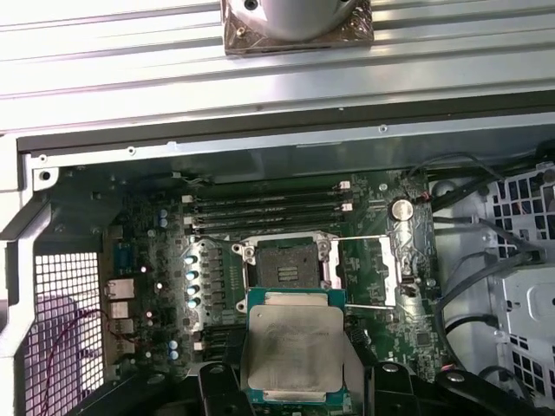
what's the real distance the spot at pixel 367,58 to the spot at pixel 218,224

Around 232 millimetres.

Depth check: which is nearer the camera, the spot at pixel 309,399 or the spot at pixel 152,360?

The spot at pixel 309,399.

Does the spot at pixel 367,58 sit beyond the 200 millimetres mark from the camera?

Yes.

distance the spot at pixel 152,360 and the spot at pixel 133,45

Around 323 millimetres.

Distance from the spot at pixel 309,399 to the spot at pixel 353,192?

Around 213 millimetres.

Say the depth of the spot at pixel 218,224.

Around 331 millimetres.

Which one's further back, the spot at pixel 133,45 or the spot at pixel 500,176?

The spot at pixel 133,45.

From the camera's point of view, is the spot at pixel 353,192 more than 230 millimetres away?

Yes.

